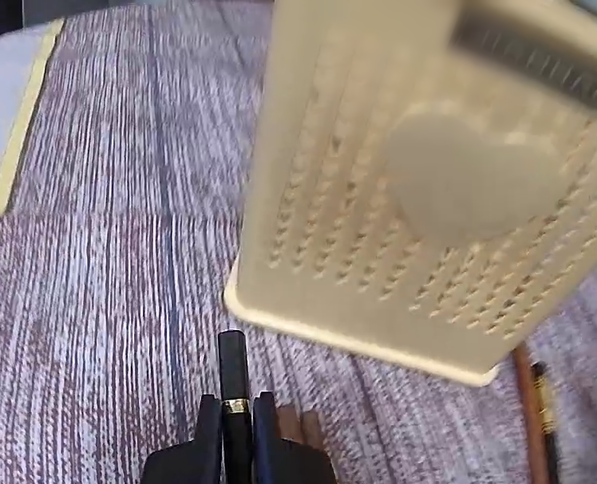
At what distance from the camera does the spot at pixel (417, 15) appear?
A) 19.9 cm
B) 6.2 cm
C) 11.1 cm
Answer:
C
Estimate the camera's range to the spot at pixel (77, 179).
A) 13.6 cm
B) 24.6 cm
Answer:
B
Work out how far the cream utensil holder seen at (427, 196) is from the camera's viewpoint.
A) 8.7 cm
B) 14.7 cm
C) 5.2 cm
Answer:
B
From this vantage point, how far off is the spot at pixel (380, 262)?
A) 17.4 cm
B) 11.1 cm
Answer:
A
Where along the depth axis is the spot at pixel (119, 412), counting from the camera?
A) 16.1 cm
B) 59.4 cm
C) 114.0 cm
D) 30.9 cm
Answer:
A
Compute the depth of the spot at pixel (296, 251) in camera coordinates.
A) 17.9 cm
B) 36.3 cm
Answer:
A
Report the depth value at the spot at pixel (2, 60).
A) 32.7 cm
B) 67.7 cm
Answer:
A
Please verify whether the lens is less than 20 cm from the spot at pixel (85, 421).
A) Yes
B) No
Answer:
A
